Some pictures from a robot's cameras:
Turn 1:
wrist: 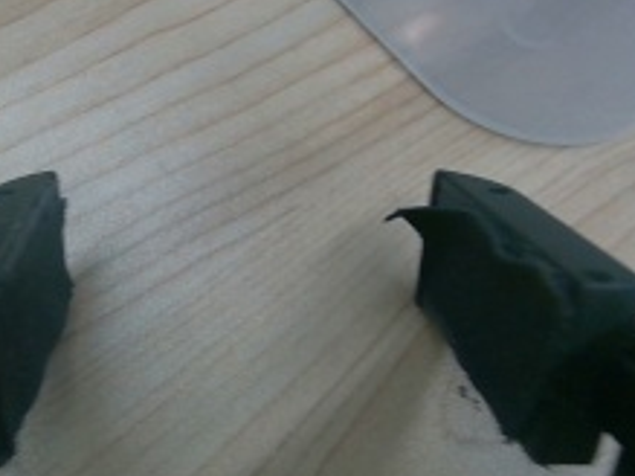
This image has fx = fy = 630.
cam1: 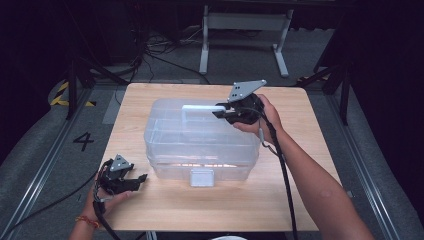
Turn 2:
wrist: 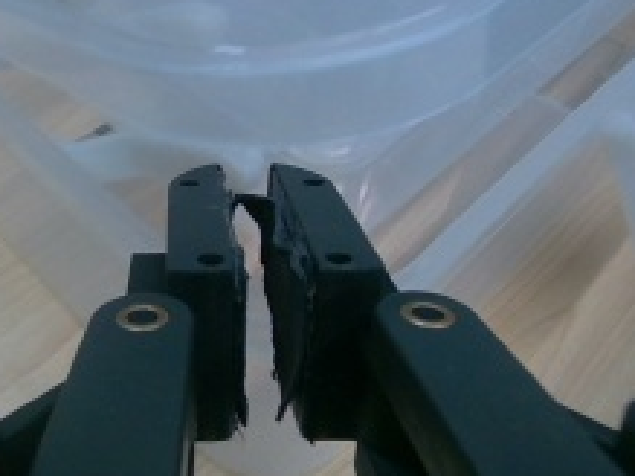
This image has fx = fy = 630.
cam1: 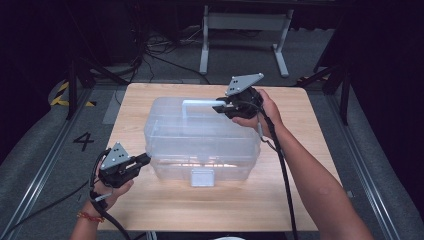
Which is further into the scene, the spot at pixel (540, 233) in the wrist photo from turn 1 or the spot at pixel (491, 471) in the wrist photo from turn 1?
the spot at pixel (491, 471) in the wrist photo from turn 1

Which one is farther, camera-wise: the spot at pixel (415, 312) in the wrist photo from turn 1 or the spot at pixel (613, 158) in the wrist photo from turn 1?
the spot at pixel (613, 158) in the wrist photo from turn 1

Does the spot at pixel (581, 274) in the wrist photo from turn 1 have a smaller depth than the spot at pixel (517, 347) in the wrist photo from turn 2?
yes

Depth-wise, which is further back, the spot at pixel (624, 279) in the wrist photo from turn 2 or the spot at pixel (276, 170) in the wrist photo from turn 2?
the spot at pixel (624, 279) in the wrist photo from turn 2

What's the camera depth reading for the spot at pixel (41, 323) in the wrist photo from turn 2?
218 mm

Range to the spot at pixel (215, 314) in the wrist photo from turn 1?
105 mm

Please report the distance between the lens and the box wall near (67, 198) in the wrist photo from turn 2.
135 mm

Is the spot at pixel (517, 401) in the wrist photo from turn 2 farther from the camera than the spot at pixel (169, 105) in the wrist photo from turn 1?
no

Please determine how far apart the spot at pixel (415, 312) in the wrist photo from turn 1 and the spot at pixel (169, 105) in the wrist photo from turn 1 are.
59 mm

